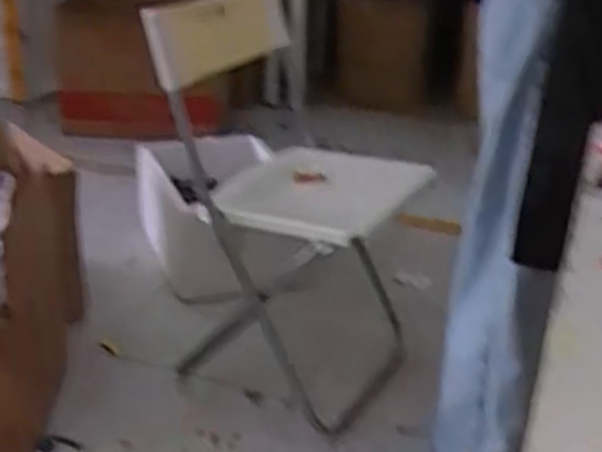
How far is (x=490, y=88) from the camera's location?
1.222 m

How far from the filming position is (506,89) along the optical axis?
122.4 centimetres

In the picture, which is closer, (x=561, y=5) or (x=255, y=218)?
(x=561, y=5)

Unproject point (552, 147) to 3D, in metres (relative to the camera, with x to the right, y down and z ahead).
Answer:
(0.329, -0.103, 1.207)

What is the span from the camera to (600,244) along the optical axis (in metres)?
0.859

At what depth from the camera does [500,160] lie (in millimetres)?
1245

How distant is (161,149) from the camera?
2541 millimetres

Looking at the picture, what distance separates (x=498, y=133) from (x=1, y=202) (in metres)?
0.958

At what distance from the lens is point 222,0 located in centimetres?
154.9

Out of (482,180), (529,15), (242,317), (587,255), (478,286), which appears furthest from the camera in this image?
(242,317)

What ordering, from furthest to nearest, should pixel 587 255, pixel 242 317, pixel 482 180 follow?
pixel 242 317, pixel 482 180, pixel 587 255

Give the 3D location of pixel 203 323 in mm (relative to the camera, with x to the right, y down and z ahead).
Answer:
(-236, 234, 2202)

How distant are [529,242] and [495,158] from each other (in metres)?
0.123

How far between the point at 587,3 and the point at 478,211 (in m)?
0.328

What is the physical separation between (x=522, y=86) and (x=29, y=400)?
945 mm

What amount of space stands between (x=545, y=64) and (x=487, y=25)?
9.8 centimetres

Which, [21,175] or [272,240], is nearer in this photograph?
[272,240]

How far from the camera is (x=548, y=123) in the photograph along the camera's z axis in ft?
3.927

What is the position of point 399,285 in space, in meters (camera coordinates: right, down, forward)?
(0.254, 0.152, 2.367)

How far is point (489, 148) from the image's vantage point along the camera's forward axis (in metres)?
1.238

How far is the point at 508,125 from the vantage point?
122.5 centimetres

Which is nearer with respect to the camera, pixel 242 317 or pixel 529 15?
pixel 529 15

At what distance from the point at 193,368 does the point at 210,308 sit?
0.560 feet
